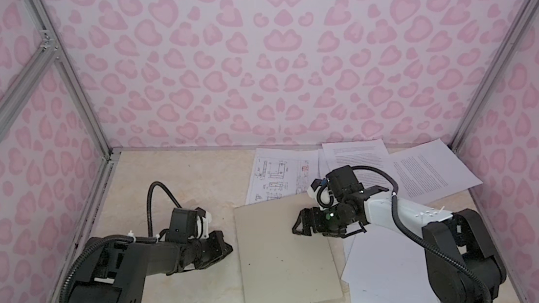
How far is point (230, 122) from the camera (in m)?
1.190
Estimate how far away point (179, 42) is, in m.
0.984
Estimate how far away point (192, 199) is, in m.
1.106
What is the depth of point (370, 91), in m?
1.103
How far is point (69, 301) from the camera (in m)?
0.496
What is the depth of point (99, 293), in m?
0.499
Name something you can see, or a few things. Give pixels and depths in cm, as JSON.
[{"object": "right printed text sheet", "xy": [430, 171], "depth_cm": 117.0}]
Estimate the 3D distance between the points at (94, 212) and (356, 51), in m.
0.895
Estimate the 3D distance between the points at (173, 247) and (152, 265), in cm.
9.5
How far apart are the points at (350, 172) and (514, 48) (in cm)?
58.0
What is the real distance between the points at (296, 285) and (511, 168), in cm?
68.1
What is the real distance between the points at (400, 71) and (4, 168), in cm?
104.4
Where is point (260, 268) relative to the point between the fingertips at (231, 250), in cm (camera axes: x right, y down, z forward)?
7.8, 3.4, -5.7
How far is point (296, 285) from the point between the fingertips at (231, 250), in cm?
19.7
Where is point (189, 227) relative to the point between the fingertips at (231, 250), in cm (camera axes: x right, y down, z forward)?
-8.3, -8.5, -16.2
